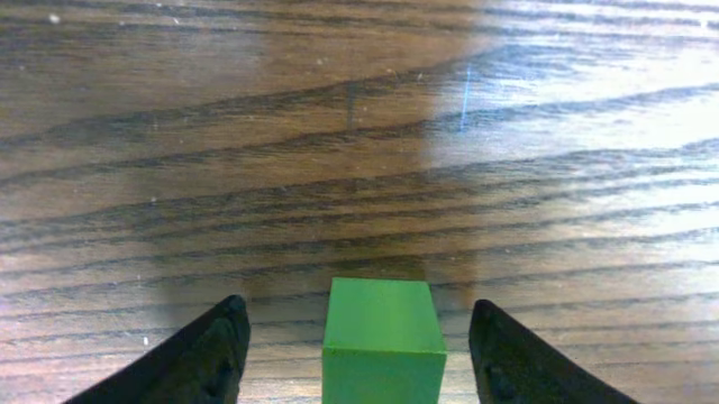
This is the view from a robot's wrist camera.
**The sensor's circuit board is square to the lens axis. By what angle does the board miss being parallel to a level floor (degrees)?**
~20°.

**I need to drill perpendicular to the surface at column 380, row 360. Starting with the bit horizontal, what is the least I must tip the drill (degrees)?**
~89°.

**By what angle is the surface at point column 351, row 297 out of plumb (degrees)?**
~3°.

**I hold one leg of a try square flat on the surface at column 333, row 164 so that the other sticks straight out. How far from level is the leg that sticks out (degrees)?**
~90°.

